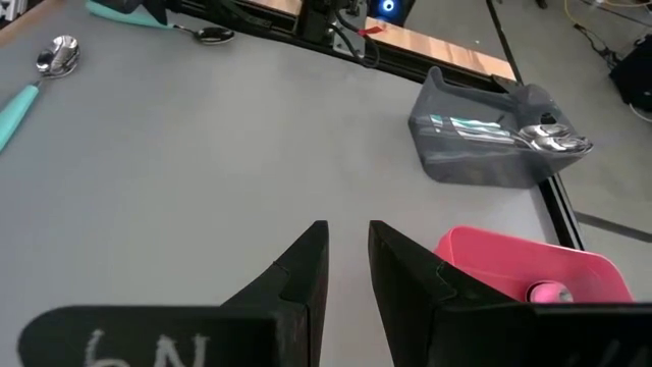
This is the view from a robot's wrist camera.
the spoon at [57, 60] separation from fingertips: 43 centimeters
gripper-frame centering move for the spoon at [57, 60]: left 31 centimeters; up 5 centimeters
